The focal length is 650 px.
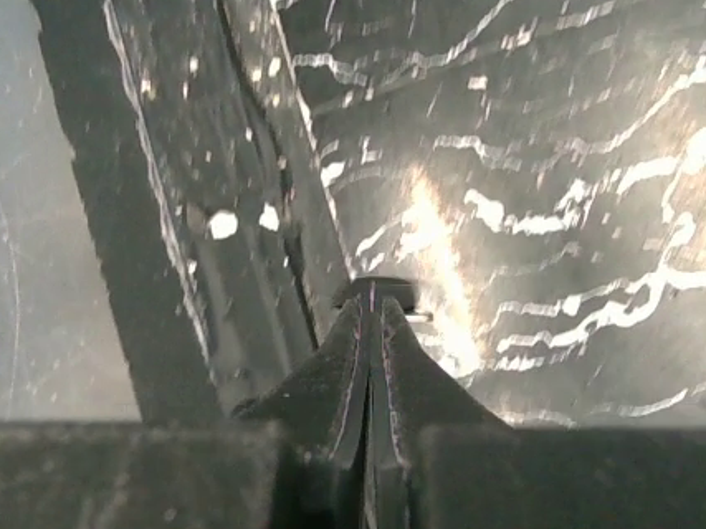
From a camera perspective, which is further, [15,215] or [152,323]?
[15,215]

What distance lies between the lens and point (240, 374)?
36.9 centimetres

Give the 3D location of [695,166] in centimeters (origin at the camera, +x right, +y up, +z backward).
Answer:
(15.2, 4.4, -27.8)

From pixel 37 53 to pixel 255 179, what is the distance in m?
0.17

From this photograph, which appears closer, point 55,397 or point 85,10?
point 85,10

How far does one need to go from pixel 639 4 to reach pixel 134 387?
0.34 m

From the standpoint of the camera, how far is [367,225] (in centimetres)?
33.3

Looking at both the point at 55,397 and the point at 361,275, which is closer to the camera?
the point at 361,275

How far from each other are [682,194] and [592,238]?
4.3cm

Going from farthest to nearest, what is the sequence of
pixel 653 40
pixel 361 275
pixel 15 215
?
pixel 15 215 → pixel 361 275 → pixel 653 40

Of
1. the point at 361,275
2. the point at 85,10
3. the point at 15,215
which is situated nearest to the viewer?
the point at 361,275

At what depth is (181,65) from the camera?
1.194 feet

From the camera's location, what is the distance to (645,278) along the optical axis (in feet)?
0.95

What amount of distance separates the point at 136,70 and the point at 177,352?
165 mm

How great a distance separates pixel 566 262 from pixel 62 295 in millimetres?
296

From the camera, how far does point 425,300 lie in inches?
12.83

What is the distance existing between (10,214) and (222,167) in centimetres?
15.2

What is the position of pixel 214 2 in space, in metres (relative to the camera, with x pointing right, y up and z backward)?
(-0.077, 0.146, -0.355)

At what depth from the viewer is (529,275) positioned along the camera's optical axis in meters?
0.31

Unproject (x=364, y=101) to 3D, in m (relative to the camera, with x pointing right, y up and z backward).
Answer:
(0.006, 0.083, -0.326)

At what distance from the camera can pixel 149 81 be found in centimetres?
37.1

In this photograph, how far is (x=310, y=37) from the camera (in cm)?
33.3

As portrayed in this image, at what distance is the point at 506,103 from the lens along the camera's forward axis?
0.30 meters
